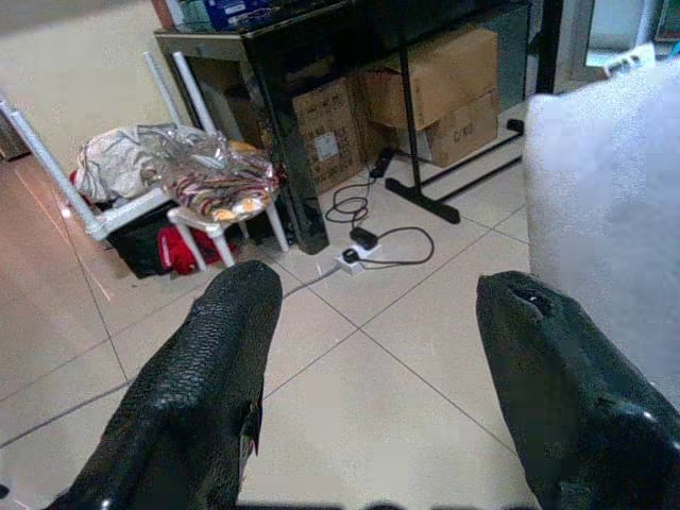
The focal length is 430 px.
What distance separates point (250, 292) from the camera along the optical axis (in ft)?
0.271

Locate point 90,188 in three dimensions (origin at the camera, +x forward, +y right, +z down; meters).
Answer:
(1.353, -0.800, -0.206)

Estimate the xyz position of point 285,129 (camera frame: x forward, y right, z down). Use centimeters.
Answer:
(119.1, -16.7, -34.3)

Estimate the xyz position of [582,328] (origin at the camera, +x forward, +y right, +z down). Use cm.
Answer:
(7.0, 3.8, 1.2)

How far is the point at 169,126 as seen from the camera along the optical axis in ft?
4.281

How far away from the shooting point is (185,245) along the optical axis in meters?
1.385

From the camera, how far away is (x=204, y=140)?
48.21 inches

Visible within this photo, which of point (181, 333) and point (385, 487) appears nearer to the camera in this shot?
point (181, 333)

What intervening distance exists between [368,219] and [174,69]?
33.25 inches

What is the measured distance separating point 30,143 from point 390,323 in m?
1.081

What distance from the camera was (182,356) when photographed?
6.5 cm

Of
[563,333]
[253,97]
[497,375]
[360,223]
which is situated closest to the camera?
[563,333]

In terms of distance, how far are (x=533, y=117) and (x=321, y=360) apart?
86.5 centimetres

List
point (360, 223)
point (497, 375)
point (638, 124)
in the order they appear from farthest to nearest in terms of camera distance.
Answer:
point (360, 223) > point (638, 124) > point (497, 375)

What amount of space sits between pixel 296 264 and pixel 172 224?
42.4cm

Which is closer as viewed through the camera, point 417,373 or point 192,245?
point 417,373

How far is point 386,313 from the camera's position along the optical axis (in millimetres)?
1163

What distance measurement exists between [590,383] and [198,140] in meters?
1.390

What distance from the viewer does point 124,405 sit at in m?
0.063

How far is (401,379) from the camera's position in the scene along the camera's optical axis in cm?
100.9

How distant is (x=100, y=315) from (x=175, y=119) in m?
0.745

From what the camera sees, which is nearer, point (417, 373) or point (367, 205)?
point (417, 373)

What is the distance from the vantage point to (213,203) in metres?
1.184
